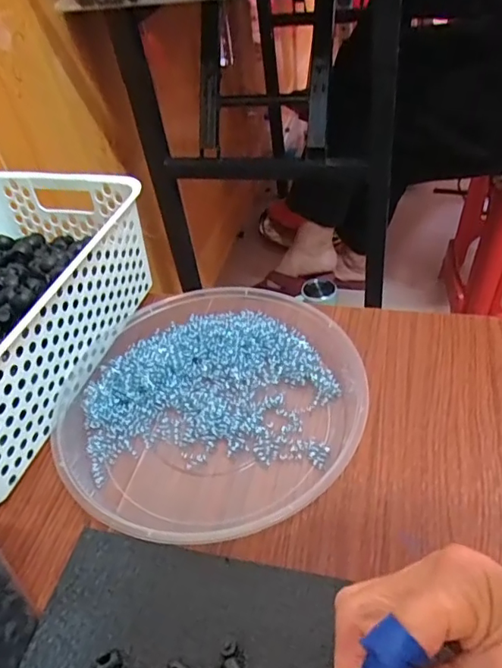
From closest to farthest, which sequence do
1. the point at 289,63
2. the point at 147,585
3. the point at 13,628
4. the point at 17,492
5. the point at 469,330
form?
the point at 13,628
the point at 147,585
the point at 17,492
the point at 469,330
the point at 289,63

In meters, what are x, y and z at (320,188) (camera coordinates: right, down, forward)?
(0.110, -0.232, 0.826)

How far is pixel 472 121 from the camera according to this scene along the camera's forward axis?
0.792 metres

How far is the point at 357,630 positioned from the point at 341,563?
0.318ft

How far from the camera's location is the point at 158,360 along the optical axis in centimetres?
43.8

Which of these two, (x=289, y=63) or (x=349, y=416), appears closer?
(x=349, y=416)

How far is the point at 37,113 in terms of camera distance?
0.670 m

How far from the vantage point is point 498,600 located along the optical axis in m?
0.207

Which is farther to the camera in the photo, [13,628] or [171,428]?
[171,428]

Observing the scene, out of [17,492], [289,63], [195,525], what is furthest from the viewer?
[289,63]

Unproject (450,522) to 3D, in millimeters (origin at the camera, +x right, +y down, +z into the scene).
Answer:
(131, 124, 342)

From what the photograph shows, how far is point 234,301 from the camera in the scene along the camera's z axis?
486 millimetres

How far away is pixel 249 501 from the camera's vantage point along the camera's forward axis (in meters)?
0.366

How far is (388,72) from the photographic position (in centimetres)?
65.2

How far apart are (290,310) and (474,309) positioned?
724 mm

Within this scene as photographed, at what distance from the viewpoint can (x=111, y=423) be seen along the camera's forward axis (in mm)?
418

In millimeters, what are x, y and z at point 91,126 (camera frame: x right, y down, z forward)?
(-242, -315, 789)

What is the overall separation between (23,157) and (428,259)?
1184 millimetres

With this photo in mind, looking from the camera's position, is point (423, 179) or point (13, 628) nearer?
point (13, 628)

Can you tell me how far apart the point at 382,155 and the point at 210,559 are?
0.595 meters

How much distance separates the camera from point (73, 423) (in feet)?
1.355

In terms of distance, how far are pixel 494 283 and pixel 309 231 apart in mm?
386

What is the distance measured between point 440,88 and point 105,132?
1.688 feet
